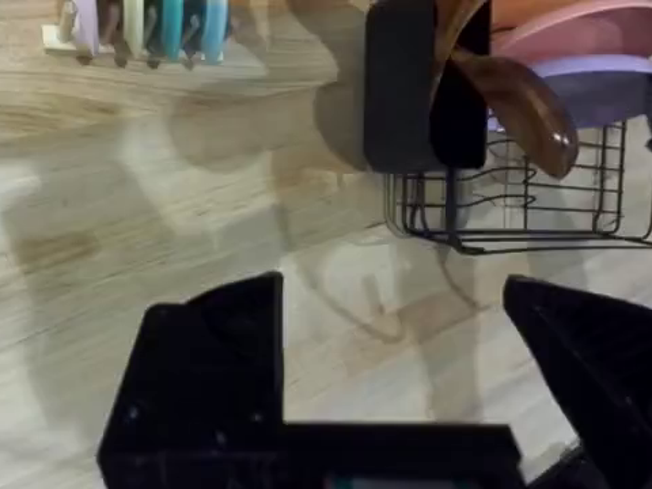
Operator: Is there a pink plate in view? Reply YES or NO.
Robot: YES
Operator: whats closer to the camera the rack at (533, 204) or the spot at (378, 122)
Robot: The spot at (378, 122)
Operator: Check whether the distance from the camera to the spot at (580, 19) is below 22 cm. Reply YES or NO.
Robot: NO
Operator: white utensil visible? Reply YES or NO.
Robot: NO
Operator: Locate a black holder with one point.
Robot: (404, 82)
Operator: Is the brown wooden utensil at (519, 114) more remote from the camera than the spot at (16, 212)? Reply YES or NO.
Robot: NO
